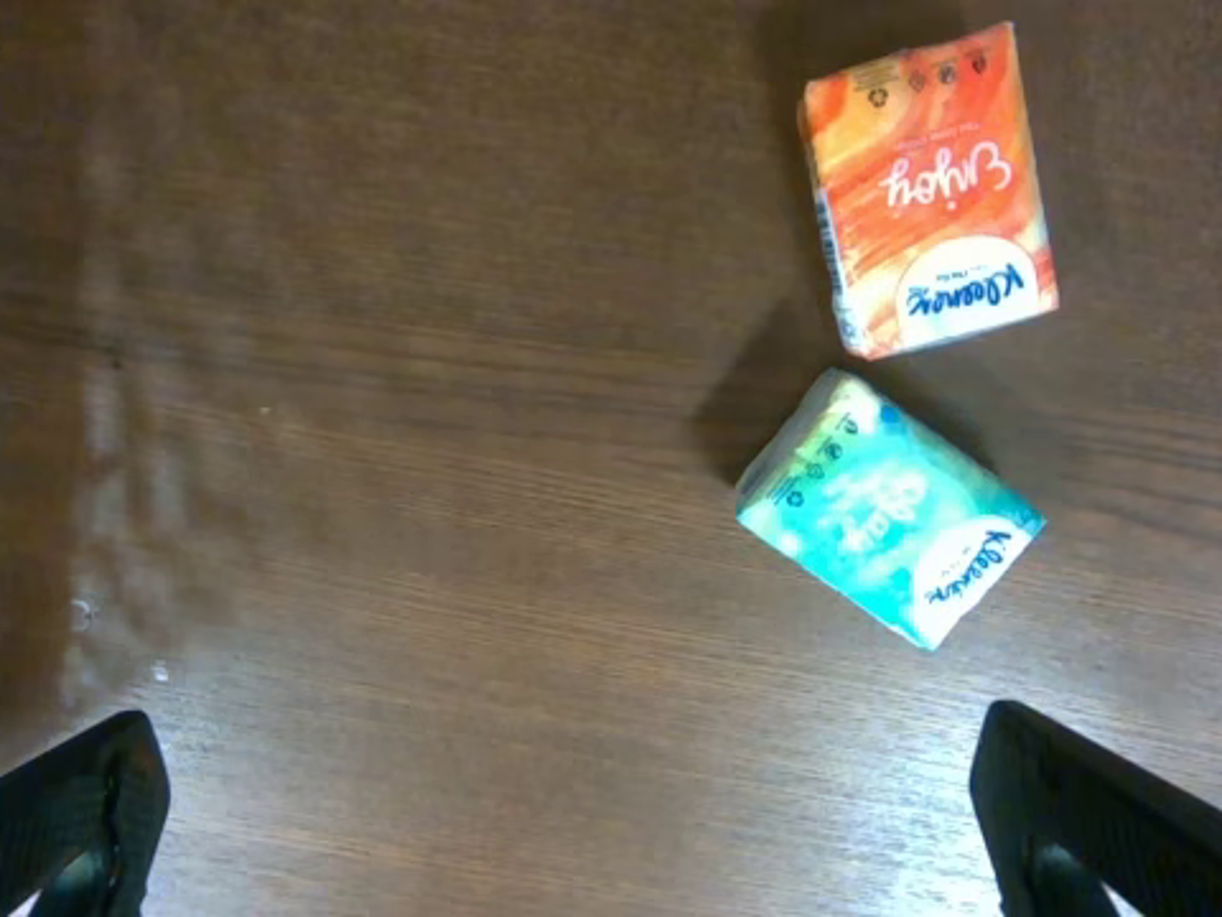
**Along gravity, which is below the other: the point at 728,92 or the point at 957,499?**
It's the point at 728,92.

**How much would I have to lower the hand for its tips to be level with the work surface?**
I'd estimate 17.6 cm.

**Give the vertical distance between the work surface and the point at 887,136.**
It's 2.9 cm up.

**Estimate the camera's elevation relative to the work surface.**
The camera is at 26.0 cm.

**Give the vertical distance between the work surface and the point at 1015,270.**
It's 2.9 cm up.

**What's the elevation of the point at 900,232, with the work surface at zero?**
Its height is 2.9 cm.

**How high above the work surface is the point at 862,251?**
Its height is 2.7 cm.

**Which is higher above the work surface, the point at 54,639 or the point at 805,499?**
It's the point at 805,499.

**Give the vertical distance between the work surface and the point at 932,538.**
It's 2.9 cm up.

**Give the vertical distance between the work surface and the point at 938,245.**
It's 3.0 cm up.

